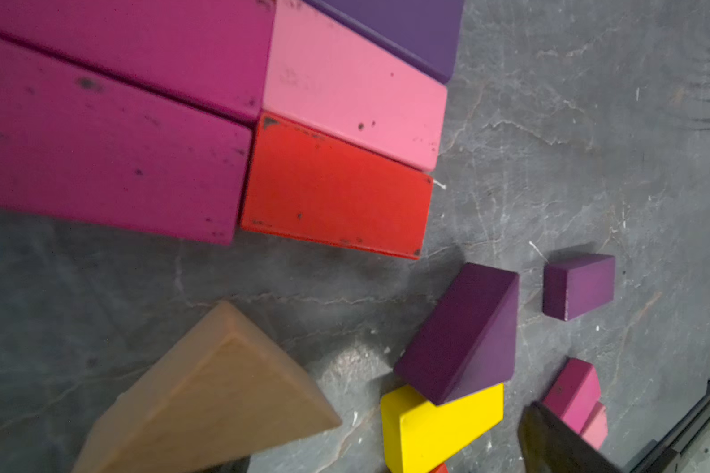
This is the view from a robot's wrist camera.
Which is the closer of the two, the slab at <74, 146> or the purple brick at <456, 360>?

slab

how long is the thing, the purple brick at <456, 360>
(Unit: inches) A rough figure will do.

2

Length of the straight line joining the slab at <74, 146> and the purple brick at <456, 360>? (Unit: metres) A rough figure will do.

0.12

